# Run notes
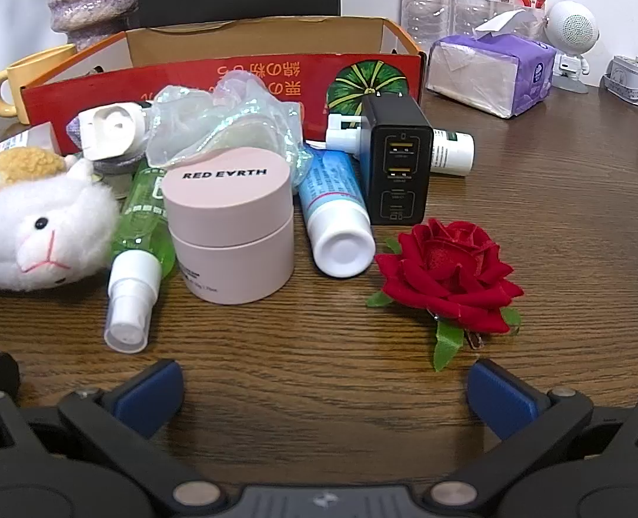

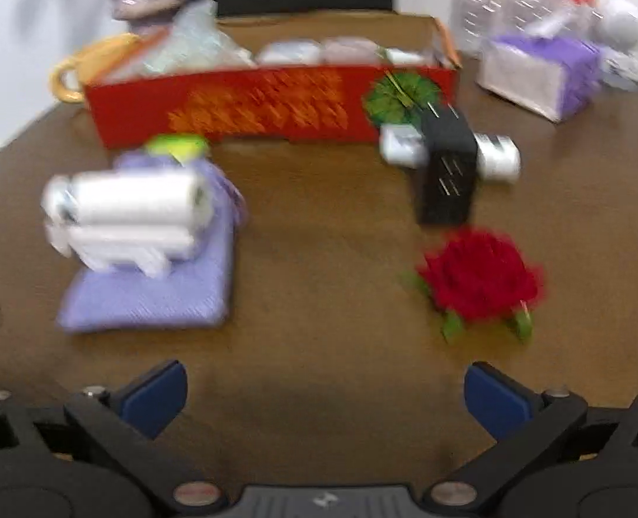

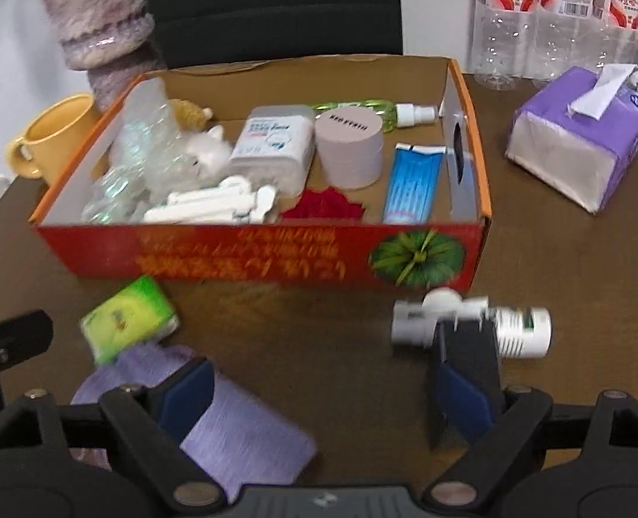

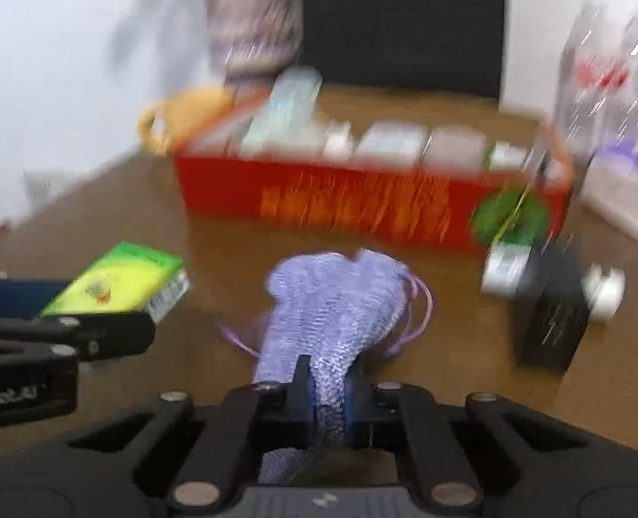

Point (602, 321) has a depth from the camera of 252 mm.
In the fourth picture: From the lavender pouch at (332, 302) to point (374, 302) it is 16 mm.
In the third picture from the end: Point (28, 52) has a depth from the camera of 669 mm.
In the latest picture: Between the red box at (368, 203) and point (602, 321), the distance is 192 mm.
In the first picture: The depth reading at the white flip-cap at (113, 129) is 222 mm.
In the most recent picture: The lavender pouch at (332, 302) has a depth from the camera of 167 mm.
